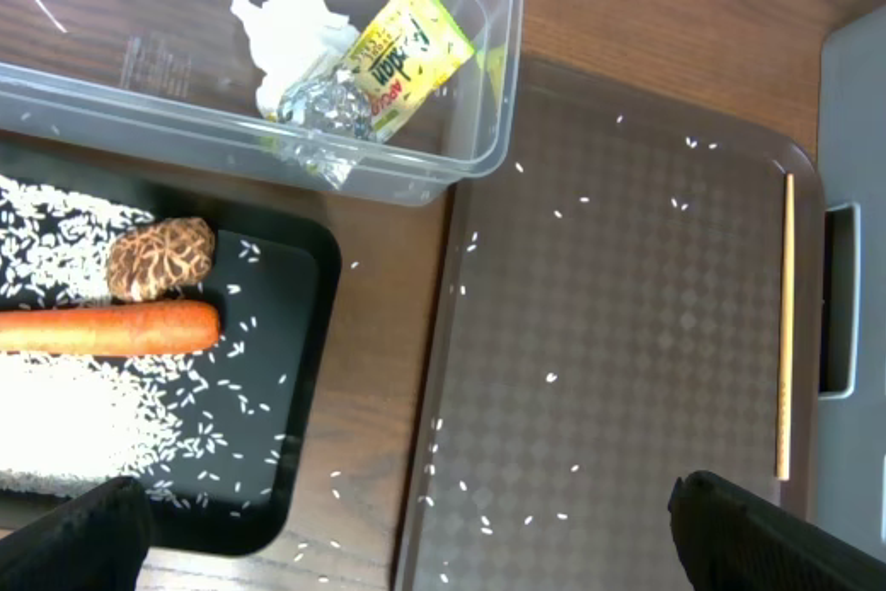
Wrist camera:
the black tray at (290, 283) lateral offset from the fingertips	7.5 cm left
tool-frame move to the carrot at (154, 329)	14.1 cm left, 7.1 cm down and 19.3 cm forward
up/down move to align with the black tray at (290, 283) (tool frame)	6.4 cm down
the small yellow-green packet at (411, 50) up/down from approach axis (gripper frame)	6.5 cm up
